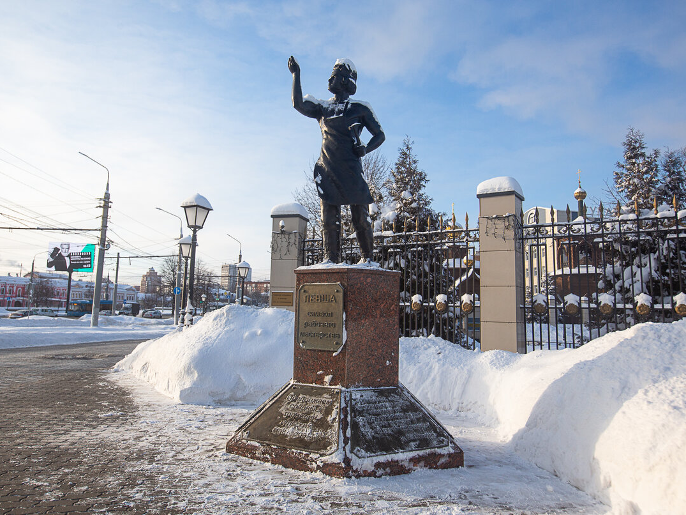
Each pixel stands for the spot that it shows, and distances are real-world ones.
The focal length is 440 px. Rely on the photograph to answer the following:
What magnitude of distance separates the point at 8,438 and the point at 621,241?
8.38 metres

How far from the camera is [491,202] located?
314 inches

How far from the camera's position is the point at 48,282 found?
257 feet

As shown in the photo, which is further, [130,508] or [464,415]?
[464,415]

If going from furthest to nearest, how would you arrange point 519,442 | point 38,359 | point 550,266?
point 550,266 → point 38,359 → point 519,442

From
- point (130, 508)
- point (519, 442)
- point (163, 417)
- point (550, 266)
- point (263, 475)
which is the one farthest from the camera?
point (550, 266)

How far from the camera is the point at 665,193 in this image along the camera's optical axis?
67.1 ft

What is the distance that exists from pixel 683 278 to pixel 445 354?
265 inches

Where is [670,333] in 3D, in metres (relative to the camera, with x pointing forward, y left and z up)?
(4.00, -3.00, -0.69)

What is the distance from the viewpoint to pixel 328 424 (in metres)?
3.64

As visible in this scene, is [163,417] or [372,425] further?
[163,417]

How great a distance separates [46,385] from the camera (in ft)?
24.6

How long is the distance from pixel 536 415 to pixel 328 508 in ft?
8.08

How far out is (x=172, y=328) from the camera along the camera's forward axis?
30647 mm

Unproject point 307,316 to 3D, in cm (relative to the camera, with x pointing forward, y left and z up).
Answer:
(426, 35, -57)

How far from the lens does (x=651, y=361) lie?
12.1 feet

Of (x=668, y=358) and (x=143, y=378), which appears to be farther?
(x=143, y=378)

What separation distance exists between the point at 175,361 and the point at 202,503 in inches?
190

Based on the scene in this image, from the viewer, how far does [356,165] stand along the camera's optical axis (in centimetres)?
477

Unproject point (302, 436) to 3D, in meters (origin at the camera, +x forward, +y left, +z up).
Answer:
(3.68, 0.34, -1.50)

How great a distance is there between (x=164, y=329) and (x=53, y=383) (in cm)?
2310

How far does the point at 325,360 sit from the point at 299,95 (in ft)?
9.44

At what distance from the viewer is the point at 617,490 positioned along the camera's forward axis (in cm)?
296
